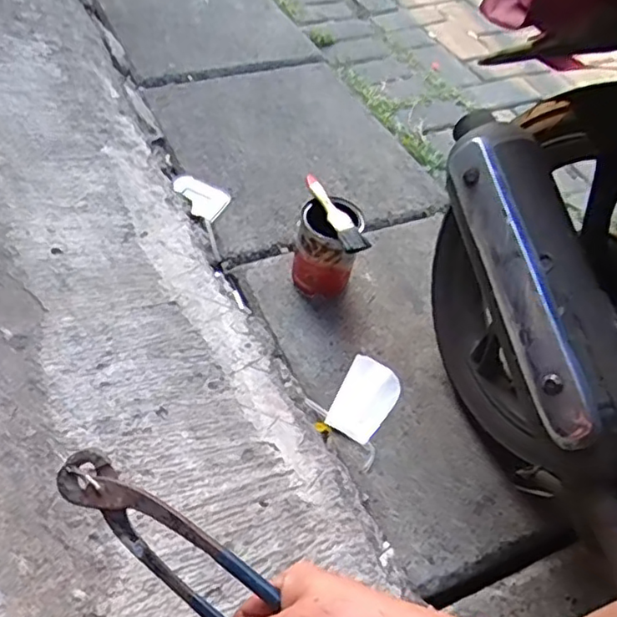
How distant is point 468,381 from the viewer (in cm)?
89.0

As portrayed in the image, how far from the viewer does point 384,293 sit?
103.2 cm

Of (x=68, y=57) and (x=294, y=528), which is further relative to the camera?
(x=68, y=57)

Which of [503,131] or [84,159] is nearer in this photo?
[503,131]

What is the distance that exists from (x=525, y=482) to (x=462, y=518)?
0.104 m

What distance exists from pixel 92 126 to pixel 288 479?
76.2cm

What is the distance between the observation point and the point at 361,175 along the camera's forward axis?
49.01 inches

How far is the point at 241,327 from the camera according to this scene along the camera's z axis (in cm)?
86.1

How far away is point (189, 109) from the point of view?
4.428 ft

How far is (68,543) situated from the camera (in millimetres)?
546

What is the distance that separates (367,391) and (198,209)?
48.7 cm

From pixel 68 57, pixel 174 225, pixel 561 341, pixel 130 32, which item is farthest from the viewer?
pixel 130 32

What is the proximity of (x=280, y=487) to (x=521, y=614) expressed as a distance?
1.102 ft

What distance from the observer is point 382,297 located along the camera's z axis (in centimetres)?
102.4

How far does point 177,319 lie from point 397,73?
41.75 inches

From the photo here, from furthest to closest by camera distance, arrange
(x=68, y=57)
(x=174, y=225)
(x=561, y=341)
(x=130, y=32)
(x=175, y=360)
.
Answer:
(x=130, y=32) → (x=68, y=57) → (x=174, y=225) → (x=175, y=360) → (x=561, y=341)

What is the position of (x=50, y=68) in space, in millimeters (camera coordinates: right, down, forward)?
(-511, -473, 1197)

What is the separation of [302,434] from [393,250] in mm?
456

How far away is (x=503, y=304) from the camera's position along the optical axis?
0.622 metres

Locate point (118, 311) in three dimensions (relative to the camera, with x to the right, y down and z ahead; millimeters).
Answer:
(-248, 4, 781)

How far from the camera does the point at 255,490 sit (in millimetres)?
670

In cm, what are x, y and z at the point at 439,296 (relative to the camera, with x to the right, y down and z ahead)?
(19.1, -1.6, 91.2)

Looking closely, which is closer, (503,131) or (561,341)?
(561,341)
